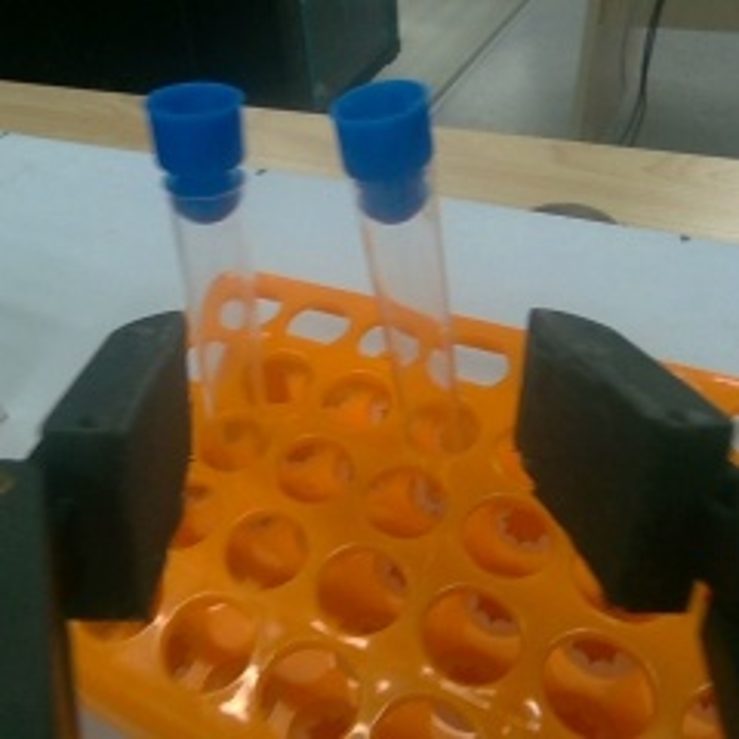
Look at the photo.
In the image, should the blue cap near 383,109 move up or down to reach the orange plastic rack near 383,608? Answer: down
Is the blue cap near 383,109 more than 3 centimeters wide from edge to edge? Answer yes or no. Answer: no
